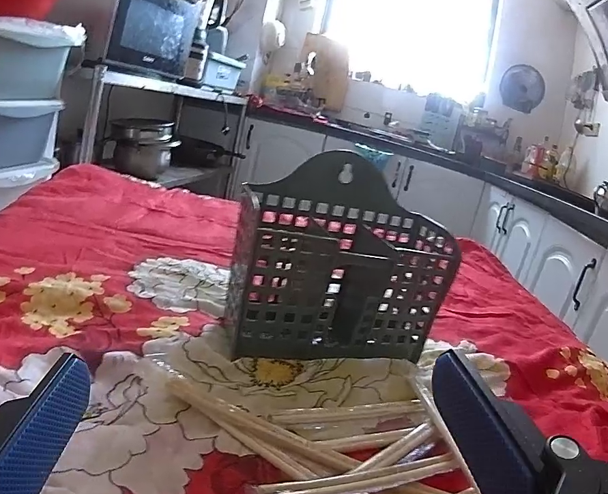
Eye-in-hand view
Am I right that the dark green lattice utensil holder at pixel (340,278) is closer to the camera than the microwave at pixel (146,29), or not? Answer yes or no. Yes
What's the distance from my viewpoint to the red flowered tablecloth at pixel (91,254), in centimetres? 38.8cm
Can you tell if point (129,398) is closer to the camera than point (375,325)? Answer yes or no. Yes
